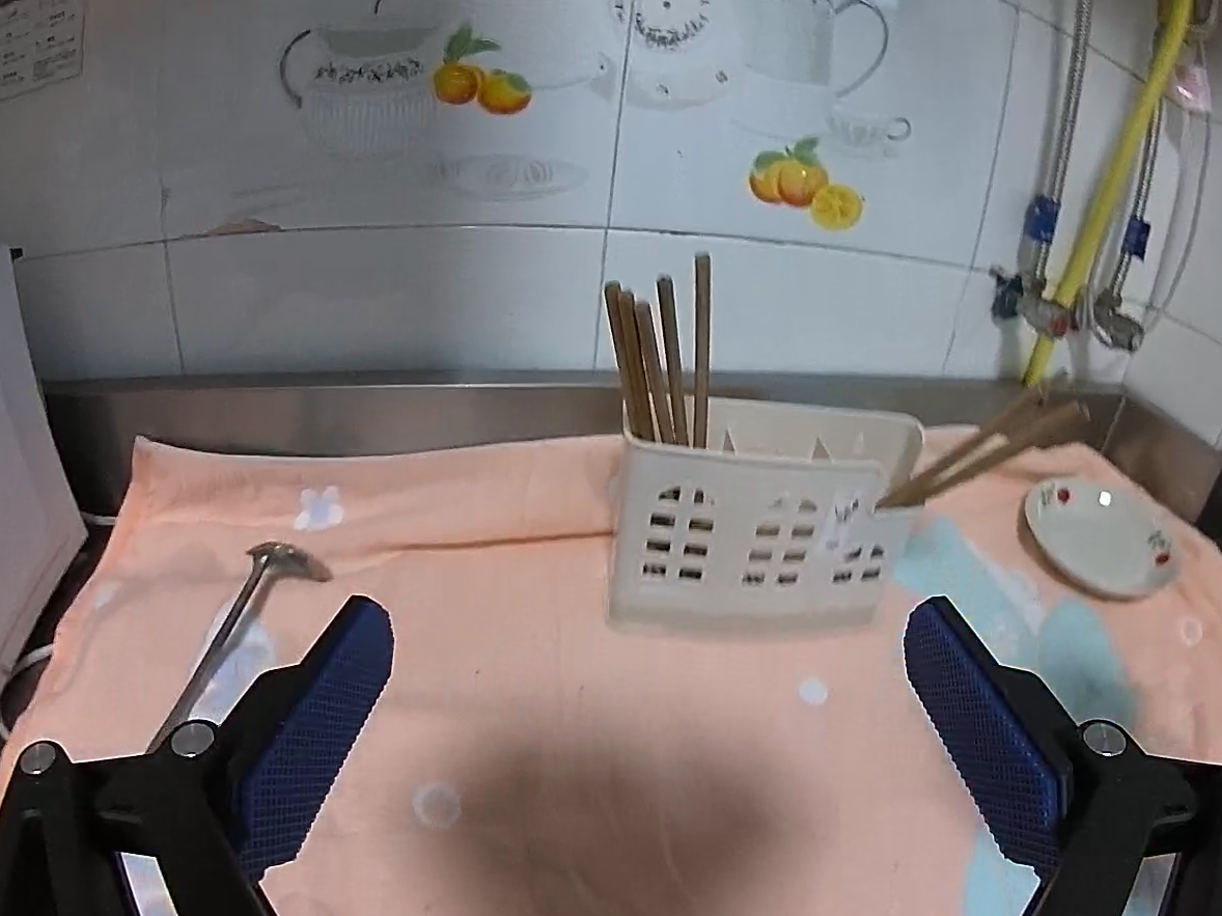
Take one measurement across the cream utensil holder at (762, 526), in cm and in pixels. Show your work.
Real span: about 15.3 cm
Edges: (757, 634), (777, 404)
Span in the image = sqrt((777 - 757)^2 + (634 - 404)^2) = 231 px
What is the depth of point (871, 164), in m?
0.45
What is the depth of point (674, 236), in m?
0.45
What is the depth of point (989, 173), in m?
0.47
